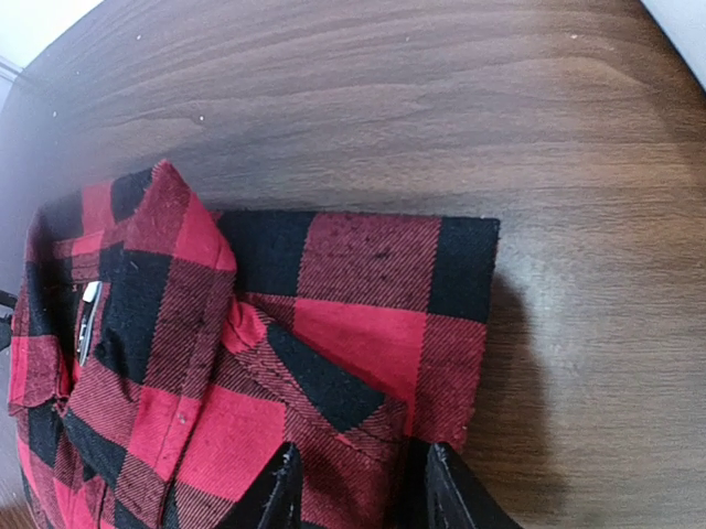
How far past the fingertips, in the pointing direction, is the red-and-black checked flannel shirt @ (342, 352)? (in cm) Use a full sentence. To be level with the red-and-black checked flannel shirt @ (342, 352), the gripper must still advance 2.3 centimetres.
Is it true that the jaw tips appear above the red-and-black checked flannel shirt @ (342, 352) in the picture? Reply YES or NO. NO.
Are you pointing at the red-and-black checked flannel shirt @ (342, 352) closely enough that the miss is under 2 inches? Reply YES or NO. YES.
